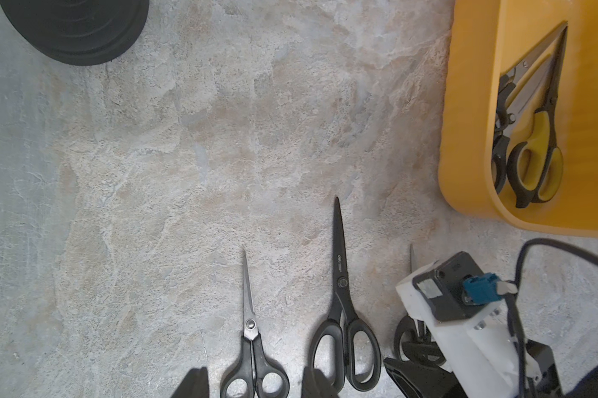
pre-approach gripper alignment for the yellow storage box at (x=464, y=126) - Right 172 millimetres; up 39 millimetres
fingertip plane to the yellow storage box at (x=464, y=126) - 181 millimetres
